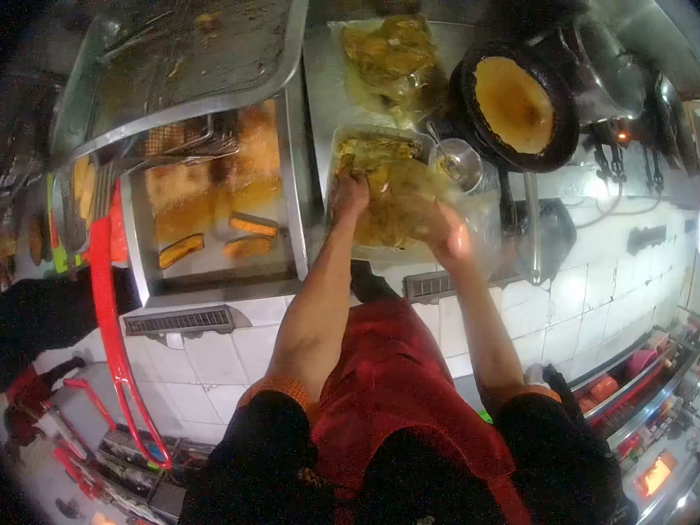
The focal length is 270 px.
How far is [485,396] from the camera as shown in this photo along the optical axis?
14.44 inches

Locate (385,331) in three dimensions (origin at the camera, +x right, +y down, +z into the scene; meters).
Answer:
(0.076, 0.150, 0.574)

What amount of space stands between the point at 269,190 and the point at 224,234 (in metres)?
0.120

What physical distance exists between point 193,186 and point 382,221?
419 millimetres

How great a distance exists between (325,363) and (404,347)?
0.244 metres

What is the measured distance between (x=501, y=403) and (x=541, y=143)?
544mm

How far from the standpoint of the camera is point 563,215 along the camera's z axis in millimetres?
816

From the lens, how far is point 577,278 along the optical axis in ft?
4.671

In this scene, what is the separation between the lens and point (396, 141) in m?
0.587

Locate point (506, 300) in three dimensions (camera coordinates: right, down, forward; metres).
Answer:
(0.941, 0.231, 1.422)

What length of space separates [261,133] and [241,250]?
0.229 metres

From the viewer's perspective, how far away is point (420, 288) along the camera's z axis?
139.7 cm

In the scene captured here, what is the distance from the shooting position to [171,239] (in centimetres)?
50.5

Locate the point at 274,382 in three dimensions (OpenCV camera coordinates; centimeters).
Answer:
(-8.1, 12.5, 25.5)

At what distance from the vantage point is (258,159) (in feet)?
1.556

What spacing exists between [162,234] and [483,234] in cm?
65.1

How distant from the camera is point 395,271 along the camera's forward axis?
1336 mm

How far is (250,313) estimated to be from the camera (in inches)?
54.38
